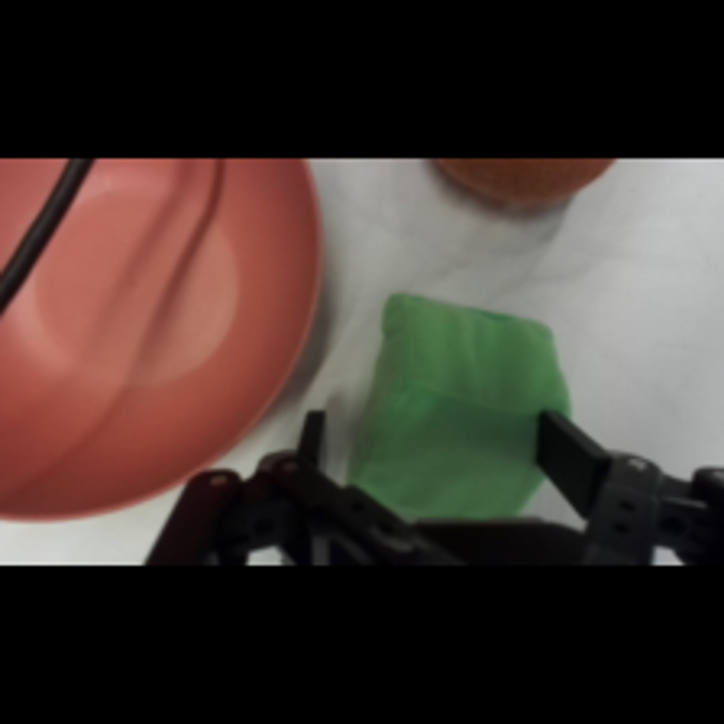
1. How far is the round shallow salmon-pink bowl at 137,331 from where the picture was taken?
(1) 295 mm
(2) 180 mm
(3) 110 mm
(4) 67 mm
(2)
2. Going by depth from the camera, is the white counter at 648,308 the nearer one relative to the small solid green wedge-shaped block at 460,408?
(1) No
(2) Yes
(1)
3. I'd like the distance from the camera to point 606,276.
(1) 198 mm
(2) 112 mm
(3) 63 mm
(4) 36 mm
(1)
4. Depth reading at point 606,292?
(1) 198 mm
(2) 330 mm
(1)
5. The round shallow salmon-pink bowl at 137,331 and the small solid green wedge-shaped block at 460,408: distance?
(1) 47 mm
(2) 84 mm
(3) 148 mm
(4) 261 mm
(3)
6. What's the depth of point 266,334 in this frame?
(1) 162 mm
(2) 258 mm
(1)
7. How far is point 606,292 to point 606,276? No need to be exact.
8 mm
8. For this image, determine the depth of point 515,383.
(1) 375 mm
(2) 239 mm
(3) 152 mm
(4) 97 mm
(3)
